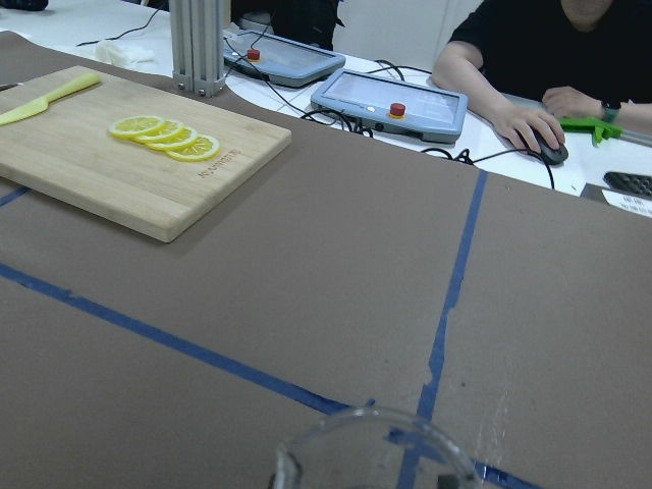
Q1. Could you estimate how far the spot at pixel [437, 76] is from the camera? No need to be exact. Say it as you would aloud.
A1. one thousand one hundred eleven millimetres

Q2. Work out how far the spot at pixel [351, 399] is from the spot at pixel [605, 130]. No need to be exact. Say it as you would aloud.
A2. nine hundred eighty millimetres

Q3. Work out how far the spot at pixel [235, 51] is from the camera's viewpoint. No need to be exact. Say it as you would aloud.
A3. one thousand sixty-two millimetres

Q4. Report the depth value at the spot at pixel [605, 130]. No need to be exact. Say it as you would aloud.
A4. one thousand thirteen millimetres

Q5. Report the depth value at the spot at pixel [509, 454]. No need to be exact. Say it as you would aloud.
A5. two hundred eighty-nine millimetres

